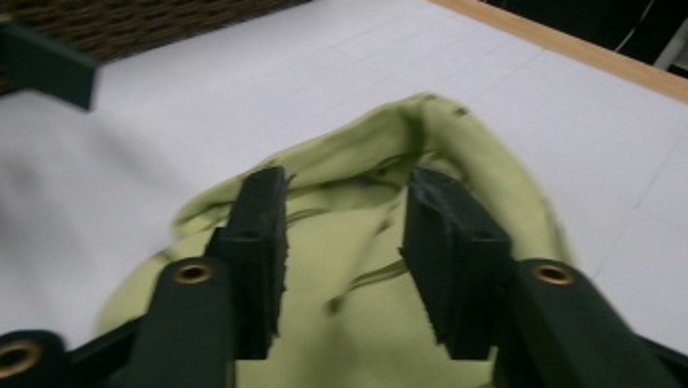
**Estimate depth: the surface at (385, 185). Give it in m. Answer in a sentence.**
The z-distance from the camera to the surface at (385, 185) is 0.213 metres.

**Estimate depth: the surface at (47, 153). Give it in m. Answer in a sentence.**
The z-distance from the camera to the surface at (47, 153) is 0.235 metres.

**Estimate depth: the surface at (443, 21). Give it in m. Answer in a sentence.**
The z-distance from the camera to the surface at (443, 21) is 0.417 metres.

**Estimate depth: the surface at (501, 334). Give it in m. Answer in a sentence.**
The z-distance from the camera to the surface at (501, 334) is 0.075 metres.

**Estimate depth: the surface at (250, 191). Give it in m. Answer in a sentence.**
The z-distance from the camera to the surface at (250, 191) is 0.087 metres.

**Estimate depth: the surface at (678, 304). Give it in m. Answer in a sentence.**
The z-distance from the camera to the surface at (678, 304) is 0.217 metres.

